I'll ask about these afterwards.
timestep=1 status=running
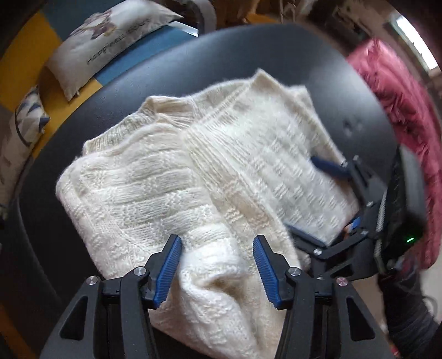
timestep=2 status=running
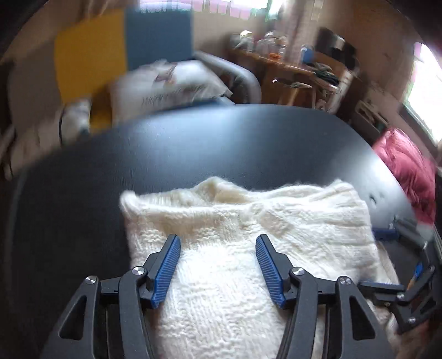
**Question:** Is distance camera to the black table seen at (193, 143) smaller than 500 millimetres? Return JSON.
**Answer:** {"answer": true}

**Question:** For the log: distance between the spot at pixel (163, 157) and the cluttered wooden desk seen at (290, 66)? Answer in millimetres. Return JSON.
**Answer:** {"answer_mm": 1091}

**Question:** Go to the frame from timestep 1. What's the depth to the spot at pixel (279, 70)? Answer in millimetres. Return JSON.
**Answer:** {"answer_mm": 229}

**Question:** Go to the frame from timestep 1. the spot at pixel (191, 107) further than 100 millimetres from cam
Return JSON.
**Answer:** {"answer": true}

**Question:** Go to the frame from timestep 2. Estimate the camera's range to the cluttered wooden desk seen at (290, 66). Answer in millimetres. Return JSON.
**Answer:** {"answer_mm": 793}

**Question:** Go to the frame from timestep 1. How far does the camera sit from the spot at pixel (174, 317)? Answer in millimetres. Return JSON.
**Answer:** {"answer_mm": 108}

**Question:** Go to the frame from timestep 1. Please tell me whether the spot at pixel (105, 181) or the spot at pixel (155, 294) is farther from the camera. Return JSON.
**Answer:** {"answer": "spot at pixel (105, 181)"}

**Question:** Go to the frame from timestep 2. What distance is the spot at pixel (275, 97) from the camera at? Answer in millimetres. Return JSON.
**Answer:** {"answer_mm": 1000}

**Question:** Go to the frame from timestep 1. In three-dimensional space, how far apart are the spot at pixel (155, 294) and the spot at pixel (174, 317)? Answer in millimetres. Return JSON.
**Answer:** {"answer_mm": 70}

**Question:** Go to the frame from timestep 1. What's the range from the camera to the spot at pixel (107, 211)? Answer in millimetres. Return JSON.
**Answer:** {"answer_mm": 125}

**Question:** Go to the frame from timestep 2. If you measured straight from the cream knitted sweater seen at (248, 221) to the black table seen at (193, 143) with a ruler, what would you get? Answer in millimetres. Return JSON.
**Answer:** {"answer_mm": 151}

